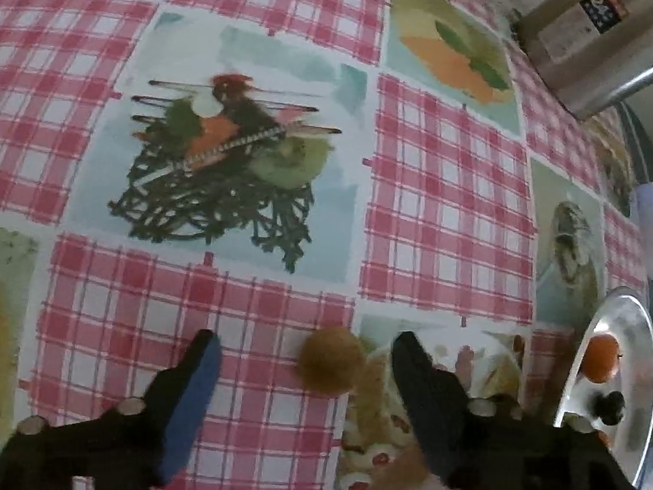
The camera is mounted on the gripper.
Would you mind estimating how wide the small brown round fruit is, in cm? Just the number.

2.2

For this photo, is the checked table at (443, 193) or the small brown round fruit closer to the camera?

small brown round fruit

